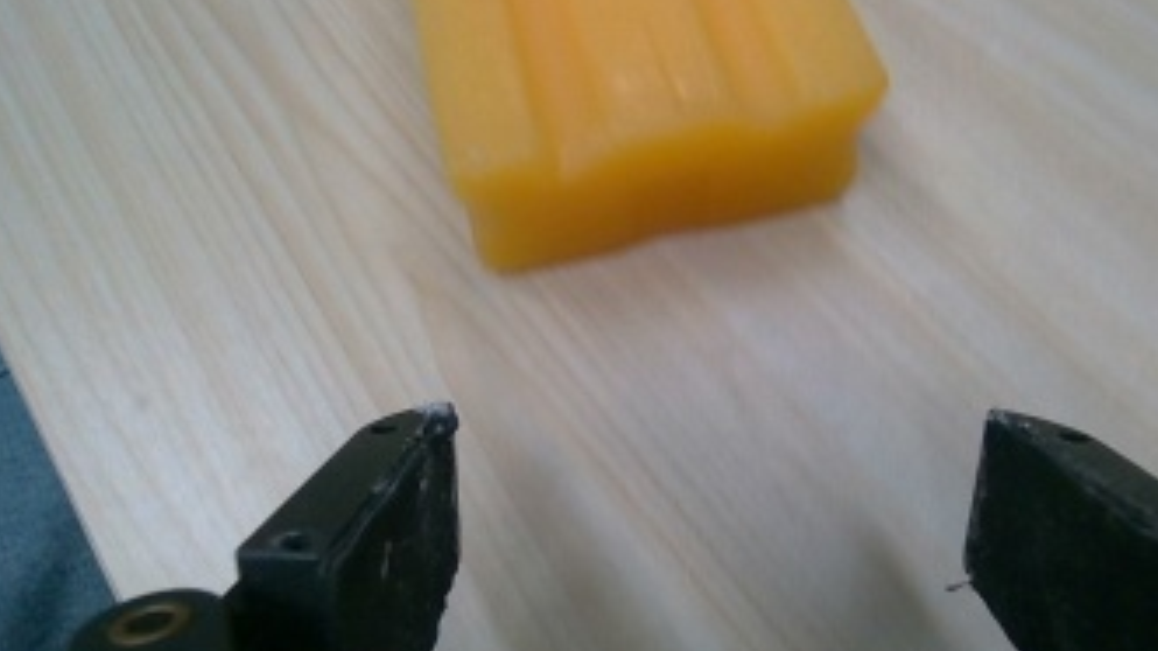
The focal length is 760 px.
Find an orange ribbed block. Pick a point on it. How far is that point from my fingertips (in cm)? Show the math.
Where the fingertips would meet: at (699, 439), depth ≈ 11.2 cm
Orange ribbed block: at (652, 103), depth ≈ 12.0 cm
Forward = object depth - fingertip depth = 12.0 - 11.2 = 0.8 cm
Right of the fingertips ≈ -0.7 cm
Down from the fingertips ≈ -5.2 cm
Total distance = √(forward² + right² + down²) = √(0.8² + (-0.7)² + (-5.2)²) = 5.3 cm
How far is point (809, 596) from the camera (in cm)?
11.9
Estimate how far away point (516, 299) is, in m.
0.141
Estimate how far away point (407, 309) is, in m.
0.141
